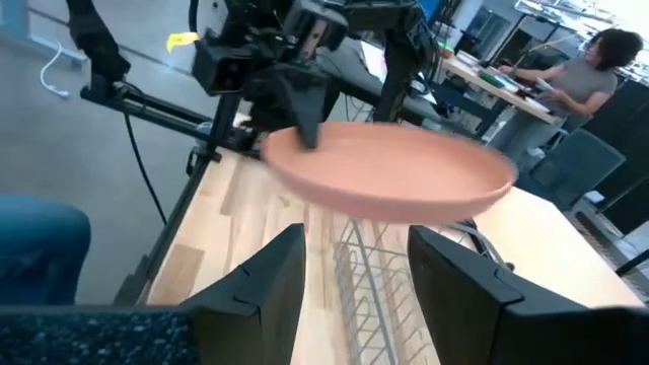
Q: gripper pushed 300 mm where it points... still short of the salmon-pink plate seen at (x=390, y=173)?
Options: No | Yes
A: No
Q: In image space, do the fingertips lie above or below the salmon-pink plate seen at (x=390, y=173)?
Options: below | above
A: below
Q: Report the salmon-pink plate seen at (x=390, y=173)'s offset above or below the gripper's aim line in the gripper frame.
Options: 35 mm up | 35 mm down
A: 35 mm down
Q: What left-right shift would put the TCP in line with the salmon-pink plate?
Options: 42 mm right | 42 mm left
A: 42 mm right
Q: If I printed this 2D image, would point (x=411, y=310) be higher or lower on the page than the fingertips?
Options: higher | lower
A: lower
